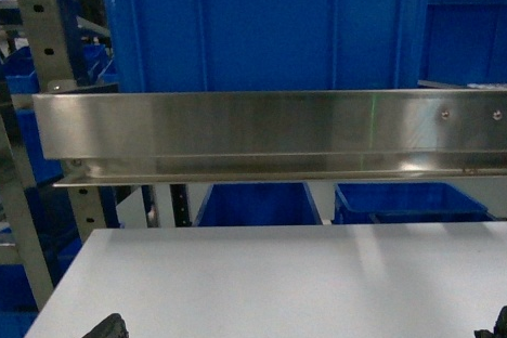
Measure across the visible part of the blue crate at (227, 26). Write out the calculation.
Physical size ≈ 31.6 cm
Opposite edges: (111, 26), (423, 26)
Size in the image = 423 - 111 = 312 px
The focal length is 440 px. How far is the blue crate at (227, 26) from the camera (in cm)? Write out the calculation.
Distance from the camera = focal length * physical size / size in the image = 440 * 31.6 / 312 = 44.6 cm
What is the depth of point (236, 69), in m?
0.460
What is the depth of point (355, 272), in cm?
49.0
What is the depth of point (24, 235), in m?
0.651
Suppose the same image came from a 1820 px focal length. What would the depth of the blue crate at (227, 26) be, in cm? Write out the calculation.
Distance from the camera = focal length * physical size / size in the image = 1820 * 31.6 / 312 = 184.3 cm
